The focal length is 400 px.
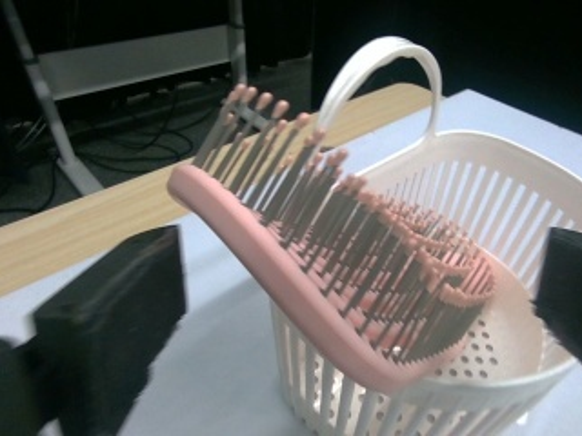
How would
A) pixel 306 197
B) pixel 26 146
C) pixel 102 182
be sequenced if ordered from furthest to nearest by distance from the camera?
pixel 26 146, pixel 102 182, pixel 306 197

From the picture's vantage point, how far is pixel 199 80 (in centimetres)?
192.6

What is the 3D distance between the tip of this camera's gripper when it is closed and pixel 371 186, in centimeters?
8.2

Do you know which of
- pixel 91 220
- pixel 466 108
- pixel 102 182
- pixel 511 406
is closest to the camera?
pixel 511 406

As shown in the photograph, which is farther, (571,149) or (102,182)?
(102,182)

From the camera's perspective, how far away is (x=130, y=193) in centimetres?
35.6

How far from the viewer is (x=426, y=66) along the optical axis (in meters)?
0.17

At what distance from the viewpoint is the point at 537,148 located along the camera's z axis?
0.40 meters

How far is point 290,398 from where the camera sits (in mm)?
186

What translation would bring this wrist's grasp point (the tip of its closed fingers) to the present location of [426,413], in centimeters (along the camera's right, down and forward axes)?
(2.3, 5.4, 0.8)

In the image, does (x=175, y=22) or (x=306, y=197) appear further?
(x=175, y=22)

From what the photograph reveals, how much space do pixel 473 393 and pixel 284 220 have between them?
75mm

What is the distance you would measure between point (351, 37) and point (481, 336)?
1399 millimetres

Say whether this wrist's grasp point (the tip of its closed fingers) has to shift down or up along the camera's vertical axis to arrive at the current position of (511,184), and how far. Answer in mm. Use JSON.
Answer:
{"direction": "up", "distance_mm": 26}

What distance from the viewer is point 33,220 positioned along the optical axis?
33.0 cm

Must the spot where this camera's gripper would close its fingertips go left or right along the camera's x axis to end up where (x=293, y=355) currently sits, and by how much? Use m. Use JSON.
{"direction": "left", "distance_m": 0.018}

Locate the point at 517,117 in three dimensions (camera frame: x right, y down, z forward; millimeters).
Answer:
(269, -120, 446)

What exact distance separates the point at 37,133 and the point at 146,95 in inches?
17.89

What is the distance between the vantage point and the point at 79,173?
54.52 inches

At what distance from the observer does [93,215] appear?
1.100 feet

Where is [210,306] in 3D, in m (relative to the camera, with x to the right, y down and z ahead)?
(-0.048, 0.054, 0.245)

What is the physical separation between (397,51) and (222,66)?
77.29 inches

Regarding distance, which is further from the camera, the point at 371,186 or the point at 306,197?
the point at 371,186

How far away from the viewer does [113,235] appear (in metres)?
0.32

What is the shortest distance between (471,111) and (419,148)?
1.002 ft

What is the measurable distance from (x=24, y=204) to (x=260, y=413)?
142.2cm

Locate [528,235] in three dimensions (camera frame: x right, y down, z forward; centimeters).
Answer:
(13.2, 1.0, 20.8)
